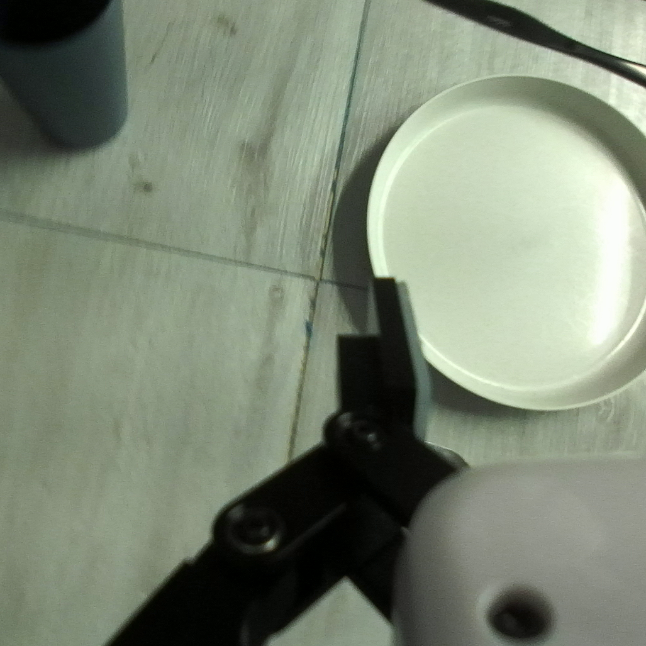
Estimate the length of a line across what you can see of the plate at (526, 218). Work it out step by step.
Actual size ≈ 25.0 cm
Edge pixels: (444, 92), (621, 387)
Size in pixels = √((621 − 444)² + (387 − 92)²) = 344 px
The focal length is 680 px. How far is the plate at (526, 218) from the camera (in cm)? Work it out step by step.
Distance = focal length × actual size ÷ size in pixels = 680 × 25.0 ÷ 344 = 49.4 cm
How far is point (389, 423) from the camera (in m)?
0.107
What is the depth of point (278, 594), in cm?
9.4
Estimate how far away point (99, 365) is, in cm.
44.9
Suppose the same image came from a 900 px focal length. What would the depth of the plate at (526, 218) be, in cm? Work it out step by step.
Distance = focal length × actual size ÷ size in pixels = 900 × 25.0 ÷ 344 = 65.4 cm
